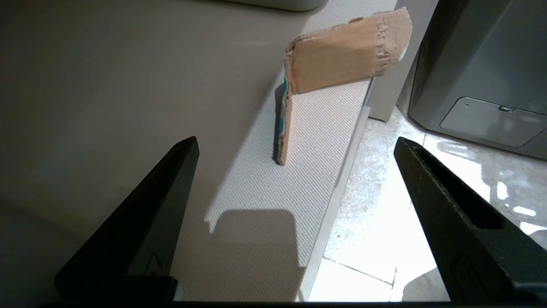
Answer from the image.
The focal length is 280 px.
Who's closer to the camera, the point at (496, 182) or the point at (511, 234)?
Answer:
the point at (511, 234)
Who's closer to the camera, the point at (440, 110) or the point at (90, 220)?
Answer:
the point at (90, 220)
Who's closer to the camera, the point at (269, 250) or the point at (344, 220)?
Answer:
the point at (269, 250)
